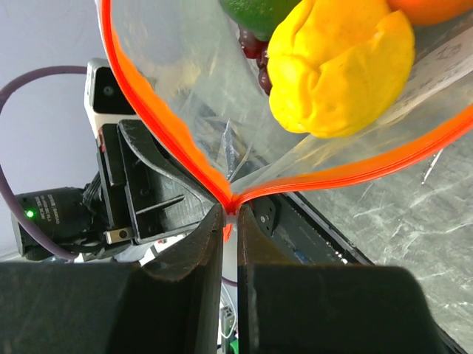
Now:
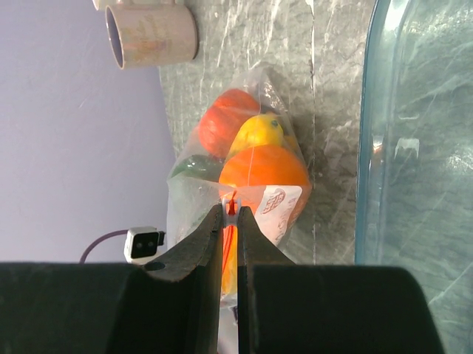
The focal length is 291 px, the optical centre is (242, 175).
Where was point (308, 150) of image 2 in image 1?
out of view
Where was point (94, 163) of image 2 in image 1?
out of view
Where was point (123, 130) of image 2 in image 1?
out of view
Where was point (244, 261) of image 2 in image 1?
on the gripper
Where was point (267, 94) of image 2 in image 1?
out of view
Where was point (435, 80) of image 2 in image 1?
out of view
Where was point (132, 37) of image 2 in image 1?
out of view
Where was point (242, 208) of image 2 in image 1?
moved
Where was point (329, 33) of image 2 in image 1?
out of view
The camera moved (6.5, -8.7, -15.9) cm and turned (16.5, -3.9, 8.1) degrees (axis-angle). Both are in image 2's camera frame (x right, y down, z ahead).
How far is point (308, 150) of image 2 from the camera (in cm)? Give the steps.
In image 1: out of view, so can't triangulate
Depth by eye ~ 30.2 cm
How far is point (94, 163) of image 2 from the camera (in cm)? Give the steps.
In image 1: out of view, so can't triangulate
Depth by eye ~ 68.5 cm
